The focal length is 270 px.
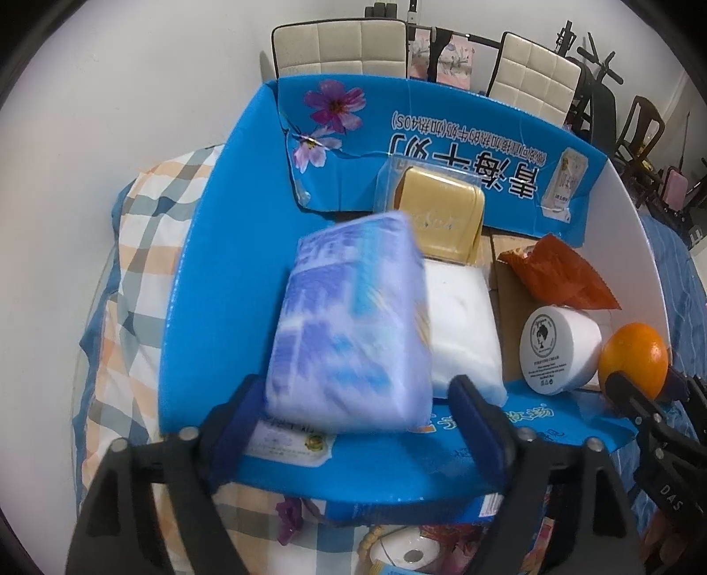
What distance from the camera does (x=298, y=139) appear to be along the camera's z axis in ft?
0.629

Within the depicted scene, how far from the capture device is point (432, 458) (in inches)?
3.92

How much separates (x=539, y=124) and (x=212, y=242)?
0.256 metres

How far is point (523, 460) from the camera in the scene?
0.183 feet

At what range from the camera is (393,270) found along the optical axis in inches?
4.69

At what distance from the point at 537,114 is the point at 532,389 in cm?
129.9

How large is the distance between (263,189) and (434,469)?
187mm

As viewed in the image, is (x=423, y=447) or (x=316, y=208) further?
(x=316, y=208)

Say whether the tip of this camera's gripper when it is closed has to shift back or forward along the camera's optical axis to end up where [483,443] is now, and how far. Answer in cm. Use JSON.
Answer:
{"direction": "back", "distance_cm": 5.7}

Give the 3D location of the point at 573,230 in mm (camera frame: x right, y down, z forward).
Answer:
(226, -75, 207)

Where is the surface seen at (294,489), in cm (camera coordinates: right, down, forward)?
(-2.2, 6.9, 8.1)

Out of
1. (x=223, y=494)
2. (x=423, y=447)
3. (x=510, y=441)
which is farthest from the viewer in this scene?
(x=223, y=494)

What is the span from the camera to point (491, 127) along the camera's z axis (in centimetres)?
16.5

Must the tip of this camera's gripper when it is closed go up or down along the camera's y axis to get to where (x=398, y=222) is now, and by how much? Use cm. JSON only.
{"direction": "up", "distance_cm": 7.5}

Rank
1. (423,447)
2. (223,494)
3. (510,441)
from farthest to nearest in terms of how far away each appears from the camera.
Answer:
(223,494) > (423,447) > (510,441)

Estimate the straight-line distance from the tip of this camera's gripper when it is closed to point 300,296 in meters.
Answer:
0.047

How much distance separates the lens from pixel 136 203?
0.228 meters

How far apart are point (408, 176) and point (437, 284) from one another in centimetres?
7.3

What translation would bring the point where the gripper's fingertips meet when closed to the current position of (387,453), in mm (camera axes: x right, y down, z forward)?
(14, 31, -25)

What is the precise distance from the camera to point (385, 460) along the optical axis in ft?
0.327

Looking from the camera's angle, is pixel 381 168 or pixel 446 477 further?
pixel 381 168

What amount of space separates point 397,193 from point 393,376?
0.126 metres

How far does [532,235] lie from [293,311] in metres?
0.241

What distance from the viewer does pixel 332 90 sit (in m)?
0.163

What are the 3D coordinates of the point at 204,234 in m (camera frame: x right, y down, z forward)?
(-0.077, -0.035, 0.120)

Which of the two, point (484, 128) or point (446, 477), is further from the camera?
point (484, 128)

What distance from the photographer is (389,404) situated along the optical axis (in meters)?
0.095
